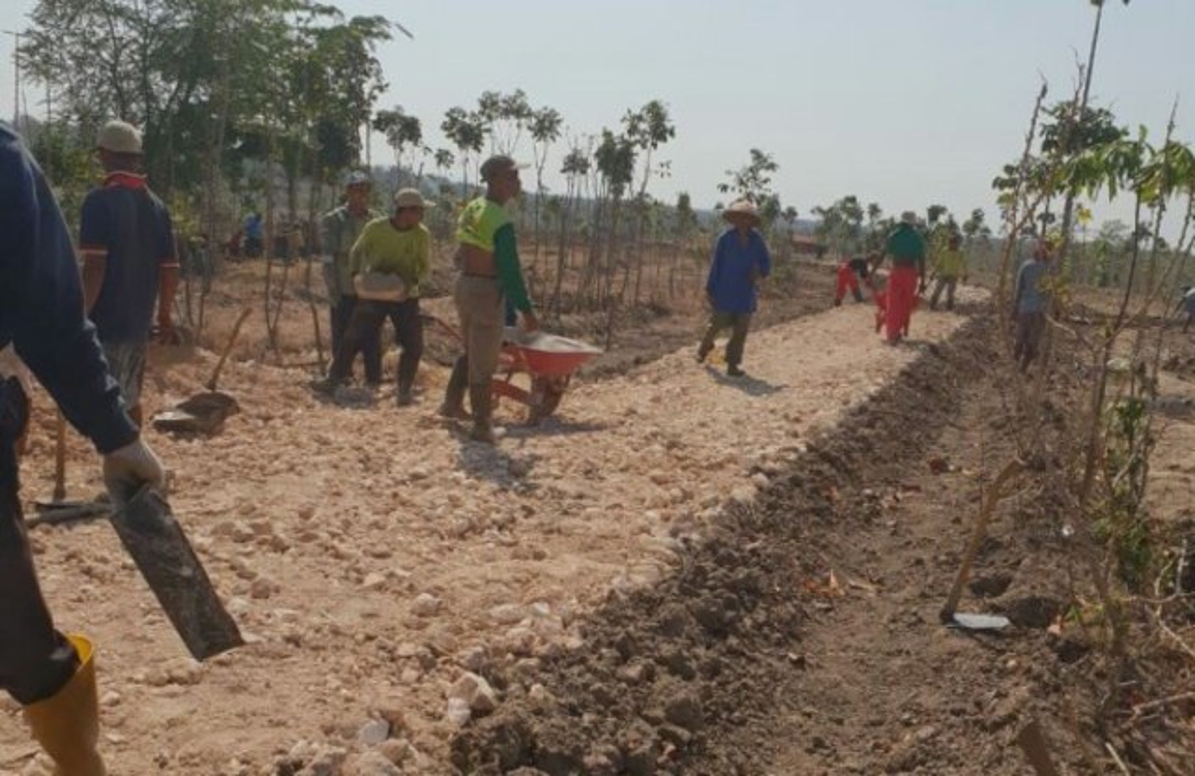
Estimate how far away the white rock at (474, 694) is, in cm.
331.8
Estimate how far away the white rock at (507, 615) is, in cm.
393.9
